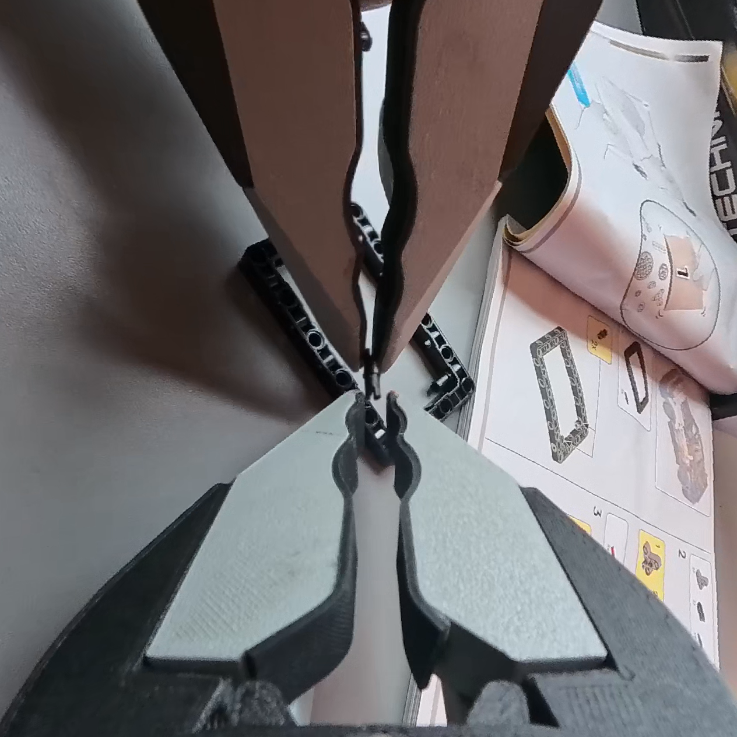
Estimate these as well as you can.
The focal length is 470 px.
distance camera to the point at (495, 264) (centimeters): 22.9
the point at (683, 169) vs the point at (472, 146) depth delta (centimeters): 22.1
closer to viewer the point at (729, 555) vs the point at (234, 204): point at (234, 204)
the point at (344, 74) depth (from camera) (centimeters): 10.4
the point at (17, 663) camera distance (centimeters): 10.1
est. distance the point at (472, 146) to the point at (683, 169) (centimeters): 30.0
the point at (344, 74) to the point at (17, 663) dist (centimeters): 14.7
